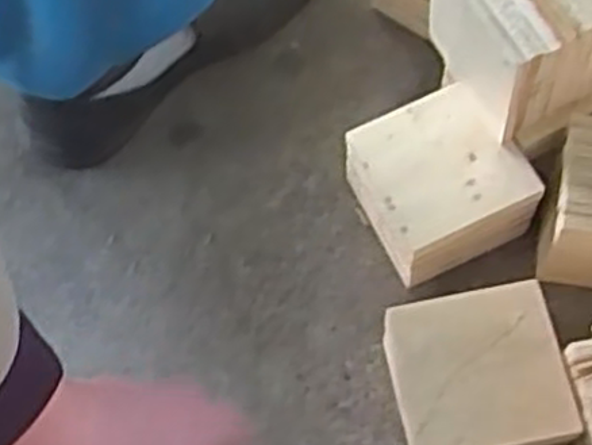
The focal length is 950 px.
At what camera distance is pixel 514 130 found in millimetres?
616

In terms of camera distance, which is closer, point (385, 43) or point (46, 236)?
point (46, 236)

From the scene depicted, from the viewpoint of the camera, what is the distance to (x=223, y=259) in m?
0.681

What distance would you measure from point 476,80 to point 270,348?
0.752 feet

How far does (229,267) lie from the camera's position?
680 mm

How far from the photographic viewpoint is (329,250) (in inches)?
26.86

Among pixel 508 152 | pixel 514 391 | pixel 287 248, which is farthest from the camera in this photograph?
pixel 287 248

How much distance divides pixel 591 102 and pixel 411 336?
8.32 inches

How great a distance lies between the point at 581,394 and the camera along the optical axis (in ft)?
1.805

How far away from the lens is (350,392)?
2.103ft

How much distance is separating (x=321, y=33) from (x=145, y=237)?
22.1cm

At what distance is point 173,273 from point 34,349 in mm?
269

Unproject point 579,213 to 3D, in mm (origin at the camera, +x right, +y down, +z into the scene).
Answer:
(175, -6, 587)

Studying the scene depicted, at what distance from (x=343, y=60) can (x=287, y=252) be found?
0.547 ft

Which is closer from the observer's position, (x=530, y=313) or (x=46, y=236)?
(x=530, y=313)

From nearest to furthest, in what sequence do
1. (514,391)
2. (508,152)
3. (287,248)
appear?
1. (514,391)
2. (508,152)
3. (287,248)

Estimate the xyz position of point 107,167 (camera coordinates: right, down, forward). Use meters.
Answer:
(-0.140, -0.041, 0.708)

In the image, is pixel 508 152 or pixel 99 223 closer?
pixel 508 152

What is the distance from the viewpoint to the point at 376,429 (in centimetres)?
62.9

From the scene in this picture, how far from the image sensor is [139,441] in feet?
1.521

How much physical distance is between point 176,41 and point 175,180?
10.7 centimetres

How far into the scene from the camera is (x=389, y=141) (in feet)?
2.055

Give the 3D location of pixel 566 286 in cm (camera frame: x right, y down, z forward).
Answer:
(18.9, 4.4, 66.2)
